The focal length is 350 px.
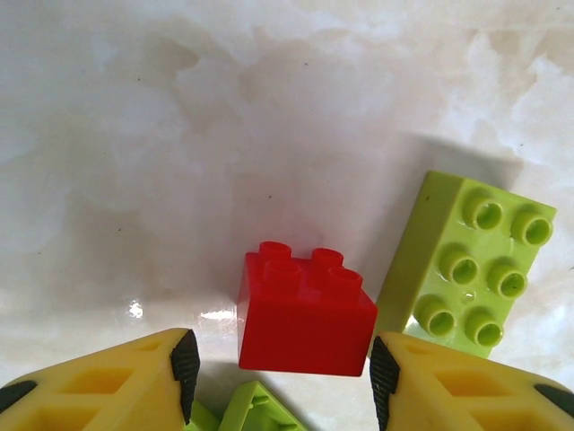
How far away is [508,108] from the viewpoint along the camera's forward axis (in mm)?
109

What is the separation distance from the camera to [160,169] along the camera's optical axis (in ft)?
0.330

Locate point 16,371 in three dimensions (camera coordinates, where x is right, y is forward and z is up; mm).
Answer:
(-83, 110, -48)

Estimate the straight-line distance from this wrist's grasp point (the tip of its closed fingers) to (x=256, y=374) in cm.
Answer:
3.5

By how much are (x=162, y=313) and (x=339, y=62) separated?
9.3 cm

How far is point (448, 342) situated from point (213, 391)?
7.8cm

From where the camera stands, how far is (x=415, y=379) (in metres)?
0.066

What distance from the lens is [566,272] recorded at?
0.418 ft

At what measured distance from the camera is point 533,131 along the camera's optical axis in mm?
112

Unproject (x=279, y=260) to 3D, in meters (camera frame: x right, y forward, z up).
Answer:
(0.000, 0.100, -0.012)

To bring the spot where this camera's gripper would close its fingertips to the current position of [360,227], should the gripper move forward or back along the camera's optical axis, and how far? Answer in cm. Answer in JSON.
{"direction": "forward", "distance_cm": 1.9}

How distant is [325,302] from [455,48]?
0.272 feet

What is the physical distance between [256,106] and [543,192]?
0.100 meters

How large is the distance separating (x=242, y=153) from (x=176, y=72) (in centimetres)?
2.8

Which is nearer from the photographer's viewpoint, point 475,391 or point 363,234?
point 475,391

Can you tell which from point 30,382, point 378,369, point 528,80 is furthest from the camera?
point 528,80

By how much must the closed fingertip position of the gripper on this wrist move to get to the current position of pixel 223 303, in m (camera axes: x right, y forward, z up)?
(-0.019, 0.019, 0.007)

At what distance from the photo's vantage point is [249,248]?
4.32 inches

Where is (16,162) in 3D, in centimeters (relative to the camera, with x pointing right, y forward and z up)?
(-7.2, 9.5, 1.5)

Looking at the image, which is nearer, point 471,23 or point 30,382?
point 30,382

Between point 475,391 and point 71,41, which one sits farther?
point 71,41

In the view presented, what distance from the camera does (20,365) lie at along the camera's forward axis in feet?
0.358

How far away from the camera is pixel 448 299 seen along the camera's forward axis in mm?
102

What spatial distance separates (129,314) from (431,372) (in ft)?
0.286

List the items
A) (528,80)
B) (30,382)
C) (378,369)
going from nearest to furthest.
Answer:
(30,382), (378,369), (528,80)

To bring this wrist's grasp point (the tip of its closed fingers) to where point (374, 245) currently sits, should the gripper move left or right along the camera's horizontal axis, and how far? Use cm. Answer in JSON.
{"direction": "right", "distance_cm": 3.0}

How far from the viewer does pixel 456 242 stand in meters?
0.098
